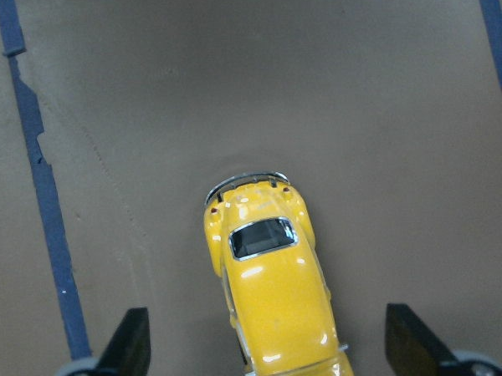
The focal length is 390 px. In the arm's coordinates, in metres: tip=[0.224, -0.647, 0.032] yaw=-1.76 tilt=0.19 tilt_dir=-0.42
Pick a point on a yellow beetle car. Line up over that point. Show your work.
Yellow beetle car: at (271, 285)
Spot straight below the gripper: (264, 315)
Offset right in the image ≈ 0.002 m
Offset up in the image ≈ 0.014 m
Image right, in the arm's axes = (cos(yaw), sin(yaw)) = (cos(-1.76), sin(-1.76)) = (-0.188, -0.982)
Image up, in the arm's axes = (-sin(yaw), cos(yaw)) = (0.982, -0.188)
Move = offset right × image right + offset up × image up = 0.002 × (-0.188, -0.982) + 0.014 × (0.982, -0.188) = (0.013, -0.005) m
Goal = tip + move = (0.224, -0.647) + (0.013, -0.005) = (0.237, -0.652) m
Distance to move = √(0.013² + (-0.005)²) = 0.014 m
Lined up to begin with (within 0.02 m)? 0.014 < 0.02, so yes
